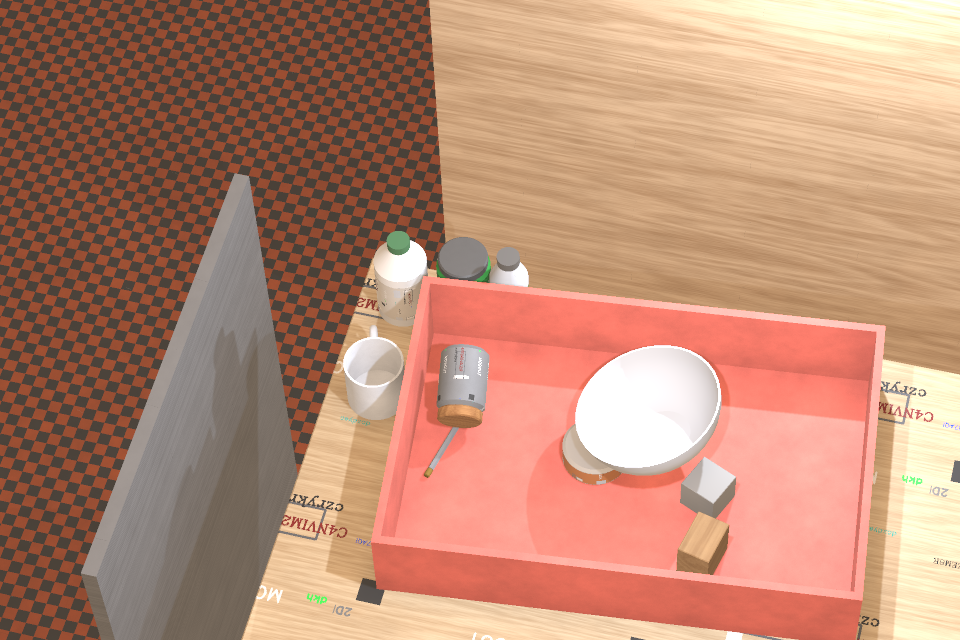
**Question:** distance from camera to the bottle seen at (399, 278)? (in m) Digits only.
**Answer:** 3.64

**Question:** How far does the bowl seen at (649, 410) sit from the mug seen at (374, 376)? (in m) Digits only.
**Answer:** 0.37

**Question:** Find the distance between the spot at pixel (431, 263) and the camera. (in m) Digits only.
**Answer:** 4.76

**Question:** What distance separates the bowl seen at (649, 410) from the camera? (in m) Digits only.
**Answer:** 3.59

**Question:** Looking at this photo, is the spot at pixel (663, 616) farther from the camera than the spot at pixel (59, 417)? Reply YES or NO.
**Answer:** NO

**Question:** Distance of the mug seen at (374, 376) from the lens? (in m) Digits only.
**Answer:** 3.68

